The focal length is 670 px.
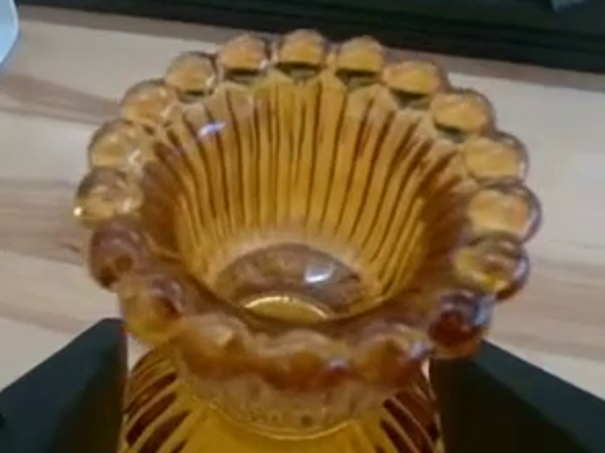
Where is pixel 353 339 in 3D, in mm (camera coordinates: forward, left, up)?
(75, -5, -13)

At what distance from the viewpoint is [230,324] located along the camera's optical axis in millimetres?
74

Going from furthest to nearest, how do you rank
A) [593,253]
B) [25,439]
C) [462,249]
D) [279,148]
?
[593,253]
[279,148]
[462,249]
[25,439]

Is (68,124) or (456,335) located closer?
(456,335)

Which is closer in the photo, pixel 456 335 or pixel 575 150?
pixel 456 335

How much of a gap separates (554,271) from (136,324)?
0.110 m

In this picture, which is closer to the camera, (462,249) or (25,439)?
(25,439)

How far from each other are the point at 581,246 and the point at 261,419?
106 mm

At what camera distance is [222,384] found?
0.075 m

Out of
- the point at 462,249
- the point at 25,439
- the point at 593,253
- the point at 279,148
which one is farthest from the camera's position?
the point at 593,253

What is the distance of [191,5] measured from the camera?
20.5 cm

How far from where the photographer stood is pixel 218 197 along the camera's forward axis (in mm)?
104

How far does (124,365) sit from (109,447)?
1.1 centimetres

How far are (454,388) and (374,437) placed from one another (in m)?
0.013

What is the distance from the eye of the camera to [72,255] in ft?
0.501

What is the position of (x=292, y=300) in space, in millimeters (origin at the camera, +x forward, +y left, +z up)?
(109, 2, -12)

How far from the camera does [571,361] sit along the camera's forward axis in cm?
14.3

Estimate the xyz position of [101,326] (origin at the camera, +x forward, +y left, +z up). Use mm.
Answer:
(101, 31, -16)

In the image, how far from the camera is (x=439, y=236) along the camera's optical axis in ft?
0.292

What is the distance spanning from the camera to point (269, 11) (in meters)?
0.204

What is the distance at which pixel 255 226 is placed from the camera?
11.0 cm

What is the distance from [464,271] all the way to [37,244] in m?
0.109

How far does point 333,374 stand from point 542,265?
0.098m
